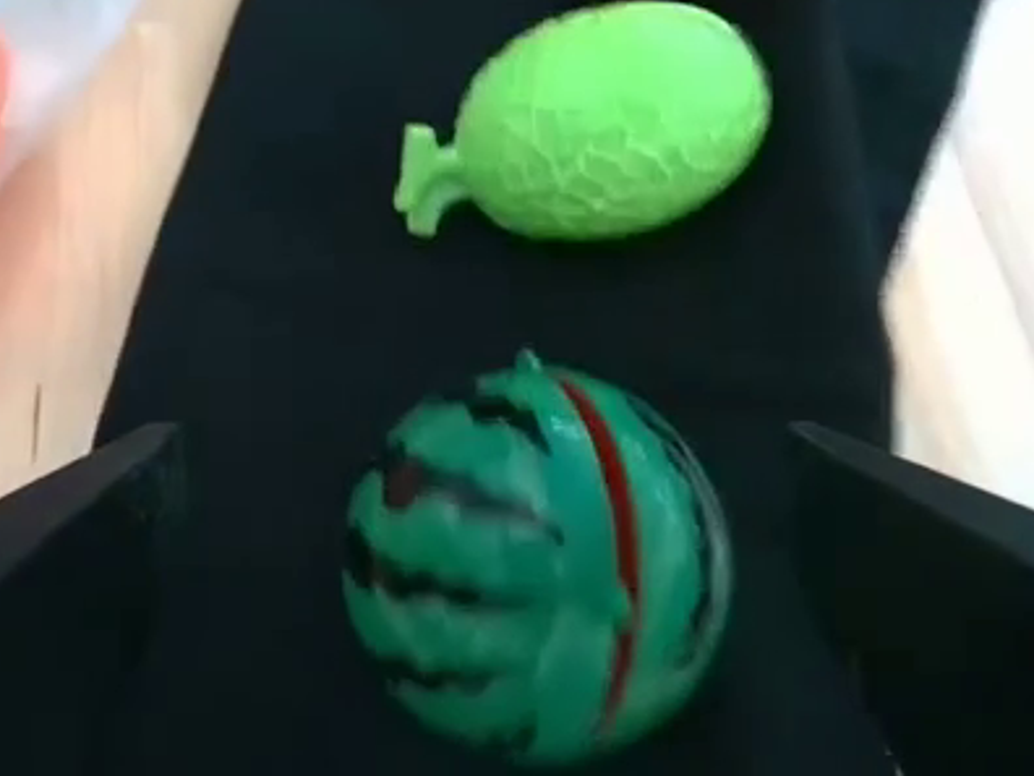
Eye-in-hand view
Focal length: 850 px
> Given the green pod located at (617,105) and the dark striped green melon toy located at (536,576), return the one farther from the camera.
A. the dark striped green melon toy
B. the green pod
B
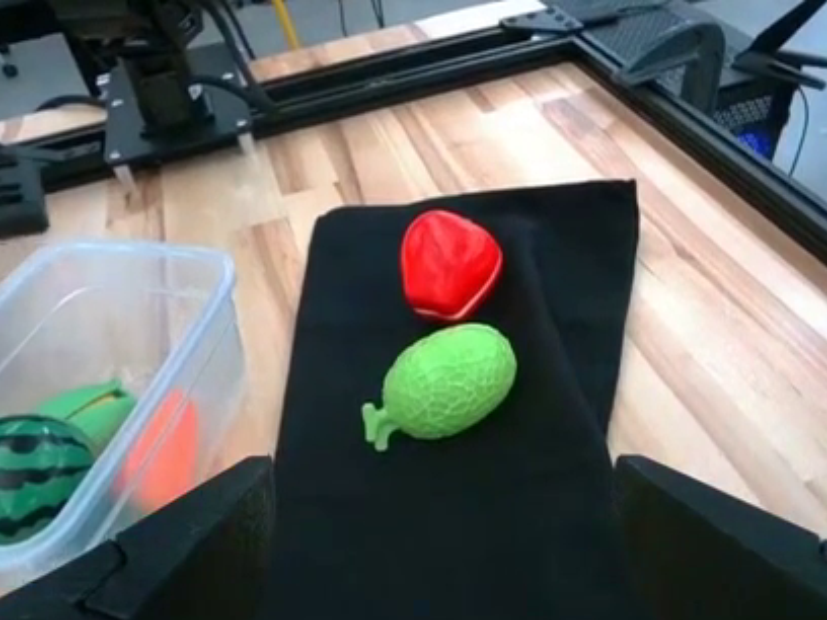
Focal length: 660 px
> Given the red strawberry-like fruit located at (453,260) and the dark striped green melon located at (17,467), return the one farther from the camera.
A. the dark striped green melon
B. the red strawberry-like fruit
B
